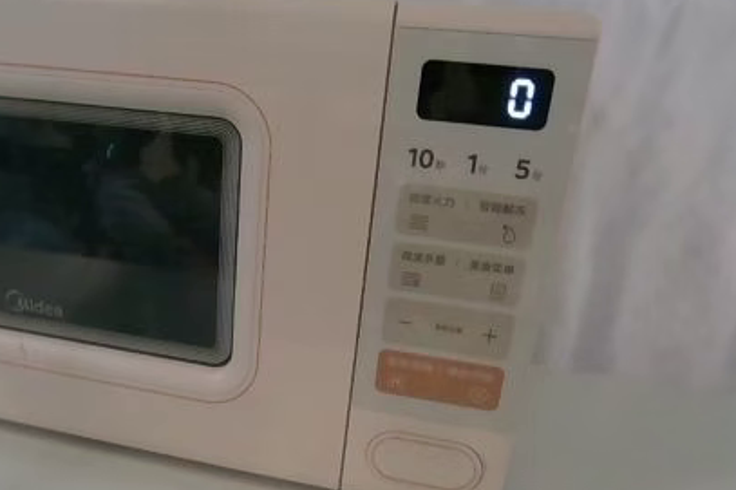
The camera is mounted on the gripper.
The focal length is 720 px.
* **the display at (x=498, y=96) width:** 0.02m.
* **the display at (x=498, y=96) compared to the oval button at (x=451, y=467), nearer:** The display.
